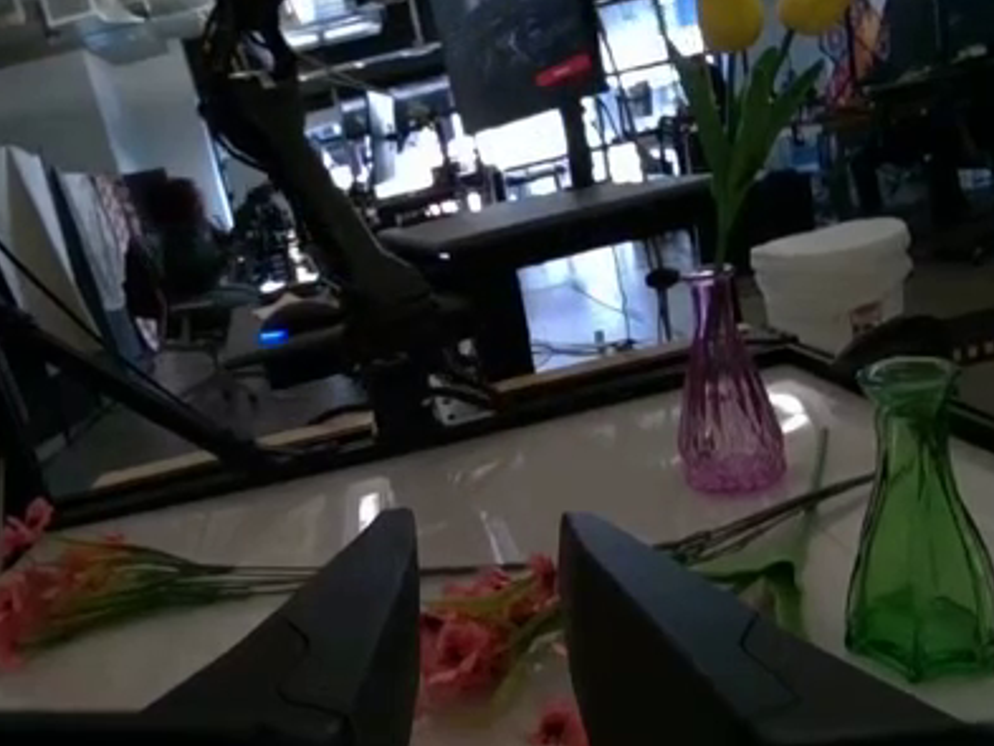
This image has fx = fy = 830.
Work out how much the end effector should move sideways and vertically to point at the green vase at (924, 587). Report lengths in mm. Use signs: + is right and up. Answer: 203, -135
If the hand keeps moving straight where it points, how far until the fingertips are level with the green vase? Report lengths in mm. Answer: 198
